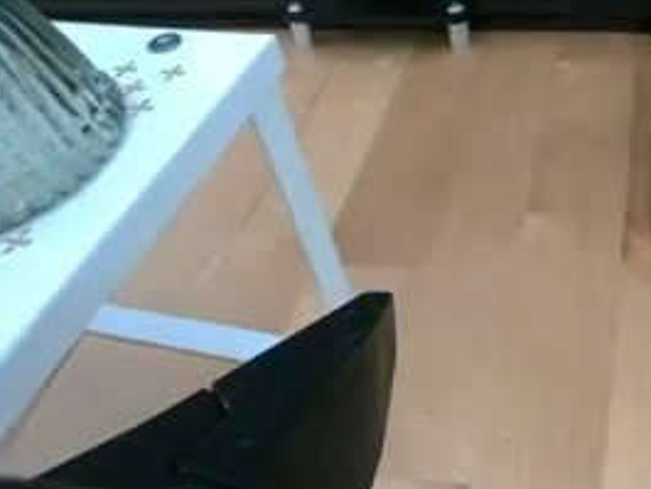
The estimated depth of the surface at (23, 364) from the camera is 17.1 cm.
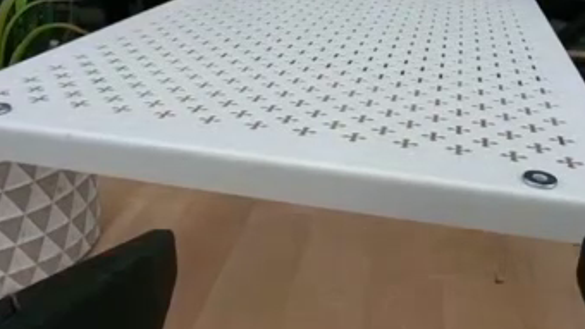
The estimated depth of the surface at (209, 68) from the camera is 23.3 cm.
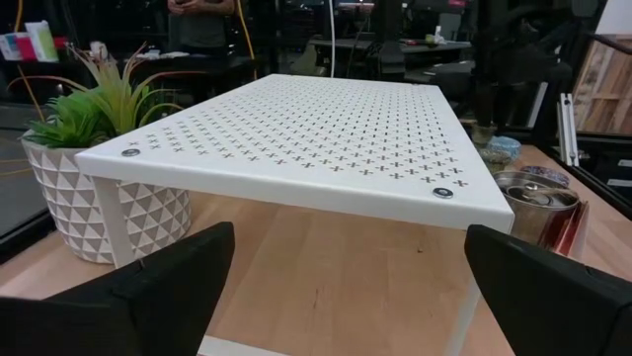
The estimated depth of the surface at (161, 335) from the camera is 6.8 cm.
